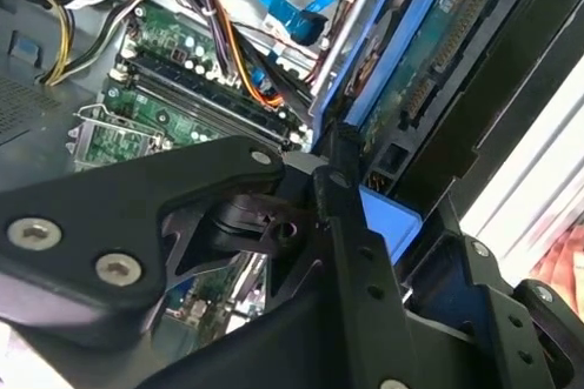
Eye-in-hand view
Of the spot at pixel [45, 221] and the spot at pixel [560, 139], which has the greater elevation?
the spot at pixel [45, 221]
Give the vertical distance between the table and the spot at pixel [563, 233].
0.0 cm
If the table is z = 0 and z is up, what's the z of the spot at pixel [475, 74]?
27.7 cm
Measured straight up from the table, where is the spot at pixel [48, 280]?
34.9 cm
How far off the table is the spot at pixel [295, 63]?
5.8 cm
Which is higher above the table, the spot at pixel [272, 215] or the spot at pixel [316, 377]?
the spot at pixel [316, 377]
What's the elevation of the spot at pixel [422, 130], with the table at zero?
27.6 cm
